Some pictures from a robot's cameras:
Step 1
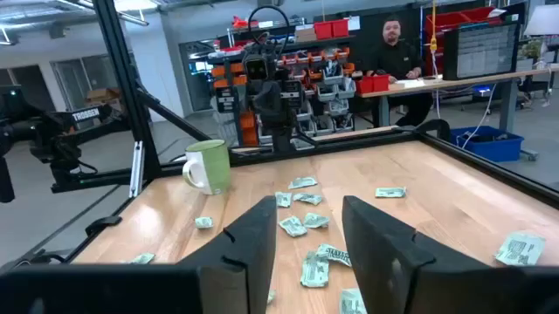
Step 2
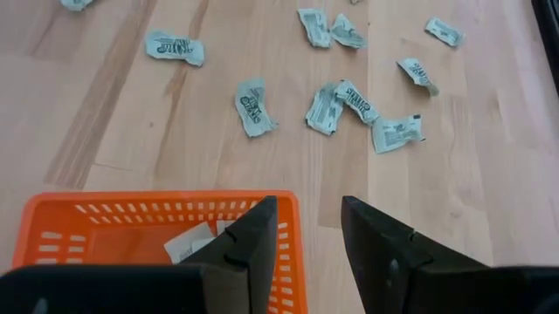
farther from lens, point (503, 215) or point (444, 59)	point (444, 59)
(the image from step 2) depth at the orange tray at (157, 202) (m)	0.17
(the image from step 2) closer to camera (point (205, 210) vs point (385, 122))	point (205, 210)
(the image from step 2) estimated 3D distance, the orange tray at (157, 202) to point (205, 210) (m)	0.03
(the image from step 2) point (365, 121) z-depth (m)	0.29
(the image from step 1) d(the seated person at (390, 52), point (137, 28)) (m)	4.35
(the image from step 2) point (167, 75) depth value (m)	0.26
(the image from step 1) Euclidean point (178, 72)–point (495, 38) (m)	4.55
